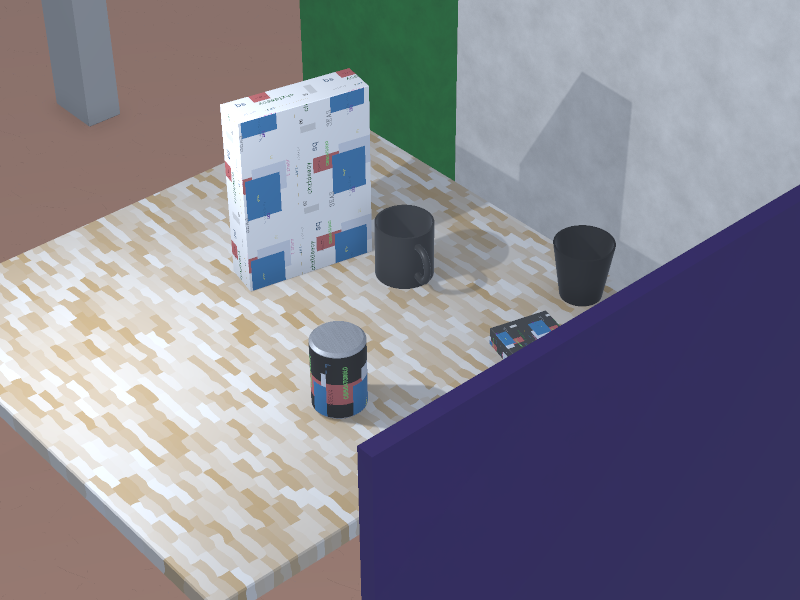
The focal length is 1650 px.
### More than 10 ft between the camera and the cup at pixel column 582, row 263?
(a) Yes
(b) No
b

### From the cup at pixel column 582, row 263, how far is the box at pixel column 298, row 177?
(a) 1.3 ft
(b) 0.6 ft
a

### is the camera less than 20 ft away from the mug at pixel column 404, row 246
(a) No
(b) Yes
b

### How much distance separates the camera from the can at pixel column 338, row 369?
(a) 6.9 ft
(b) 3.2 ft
a

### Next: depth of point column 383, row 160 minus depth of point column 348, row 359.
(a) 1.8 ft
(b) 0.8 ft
a

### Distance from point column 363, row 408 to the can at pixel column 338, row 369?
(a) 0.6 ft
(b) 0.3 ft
b

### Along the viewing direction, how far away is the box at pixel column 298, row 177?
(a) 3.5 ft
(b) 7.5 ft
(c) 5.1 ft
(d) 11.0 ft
b

